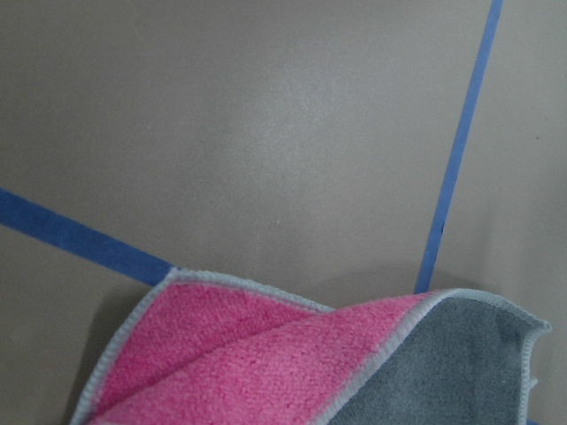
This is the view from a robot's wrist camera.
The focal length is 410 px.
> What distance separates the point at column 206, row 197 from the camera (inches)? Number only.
6.4
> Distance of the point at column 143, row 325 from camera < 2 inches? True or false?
false
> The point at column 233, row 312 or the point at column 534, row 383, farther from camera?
point at column 534, row 383
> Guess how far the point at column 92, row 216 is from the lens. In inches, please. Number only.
5.6
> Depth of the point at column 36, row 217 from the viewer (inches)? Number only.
5.2
